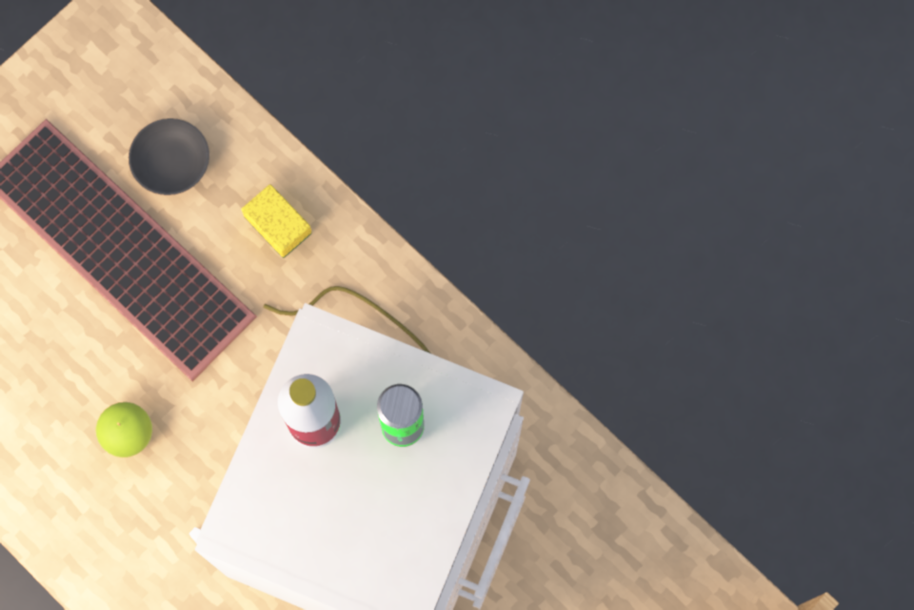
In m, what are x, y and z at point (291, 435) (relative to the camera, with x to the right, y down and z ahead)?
(-0.200, 0.158, 2.189)

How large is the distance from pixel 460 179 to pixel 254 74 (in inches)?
18.41

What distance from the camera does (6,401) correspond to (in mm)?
2553

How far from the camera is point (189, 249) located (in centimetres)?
260.9

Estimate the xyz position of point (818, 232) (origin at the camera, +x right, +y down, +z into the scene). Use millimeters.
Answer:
(709, -143, 3540)

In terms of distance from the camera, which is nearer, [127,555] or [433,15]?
[127,555]

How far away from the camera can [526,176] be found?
3.57 meters

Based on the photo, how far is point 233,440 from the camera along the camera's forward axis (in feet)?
8.33

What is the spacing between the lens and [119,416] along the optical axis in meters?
2.48

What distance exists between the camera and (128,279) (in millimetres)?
2580

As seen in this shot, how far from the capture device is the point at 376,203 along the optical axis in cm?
355.3

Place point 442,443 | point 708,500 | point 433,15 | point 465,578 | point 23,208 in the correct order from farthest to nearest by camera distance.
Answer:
point 433,15
point 708,500
point 23,208
point 465,578
point 442,443

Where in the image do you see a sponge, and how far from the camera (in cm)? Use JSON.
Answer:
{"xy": [276, 220], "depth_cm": 257.9}

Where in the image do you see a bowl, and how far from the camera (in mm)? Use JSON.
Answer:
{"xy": [168, 156], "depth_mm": 2639}

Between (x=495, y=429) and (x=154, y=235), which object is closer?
(x=495, y=429)

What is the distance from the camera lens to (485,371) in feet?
8.42

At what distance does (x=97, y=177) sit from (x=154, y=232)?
120 millimetres

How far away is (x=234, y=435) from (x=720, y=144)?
1428 mm

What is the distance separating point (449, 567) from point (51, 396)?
70.6cm
